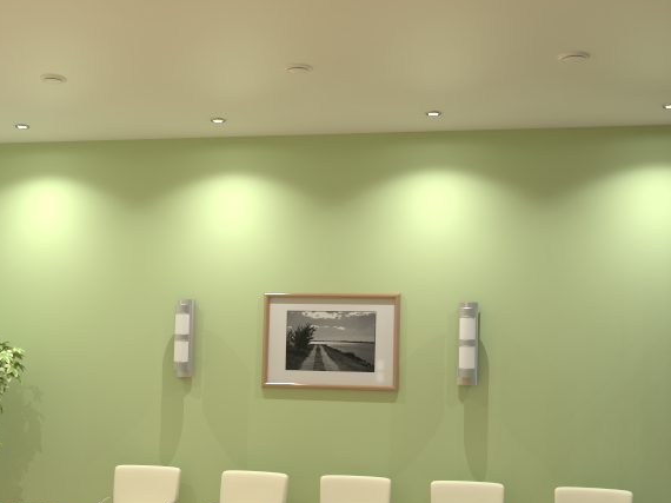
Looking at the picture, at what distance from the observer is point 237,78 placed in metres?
6.43

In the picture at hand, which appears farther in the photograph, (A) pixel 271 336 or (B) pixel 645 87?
(A) pixel 271 336

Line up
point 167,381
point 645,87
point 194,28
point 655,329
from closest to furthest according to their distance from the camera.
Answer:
point 194,28
point 645,87
point 655,329
point 167,381

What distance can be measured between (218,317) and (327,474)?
1.41 metres

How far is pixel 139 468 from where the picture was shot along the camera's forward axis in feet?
24.6

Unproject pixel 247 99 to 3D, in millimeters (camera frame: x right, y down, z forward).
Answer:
(-576, -989, 6886)

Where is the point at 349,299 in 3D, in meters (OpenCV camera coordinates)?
(0.10, 0.35, 7.57)

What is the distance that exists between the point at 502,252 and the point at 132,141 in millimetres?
2908

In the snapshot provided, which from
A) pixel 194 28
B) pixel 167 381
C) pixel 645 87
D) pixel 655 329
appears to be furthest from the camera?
pixel 167 381

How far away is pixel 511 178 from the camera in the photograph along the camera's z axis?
7508mm

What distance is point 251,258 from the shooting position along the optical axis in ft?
25.4

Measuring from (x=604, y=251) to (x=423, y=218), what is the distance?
1260 mm

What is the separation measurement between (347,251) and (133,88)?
1.97 metres

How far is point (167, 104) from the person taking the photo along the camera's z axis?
702 cm

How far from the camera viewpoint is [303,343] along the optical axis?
24.9 ft

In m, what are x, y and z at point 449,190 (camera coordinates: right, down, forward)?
(0.80, -0.43, 7.57)

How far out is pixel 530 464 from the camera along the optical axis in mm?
7216

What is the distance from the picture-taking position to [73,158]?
8067mm

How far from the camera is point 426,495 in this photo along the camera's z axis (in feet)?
23.9

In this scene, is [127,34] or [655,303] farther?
[655,303]

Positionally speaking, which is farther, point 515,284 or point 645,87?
point 515,284

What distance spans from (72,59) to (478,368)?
3.43 metres

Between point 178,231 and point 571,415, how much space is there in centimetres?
314
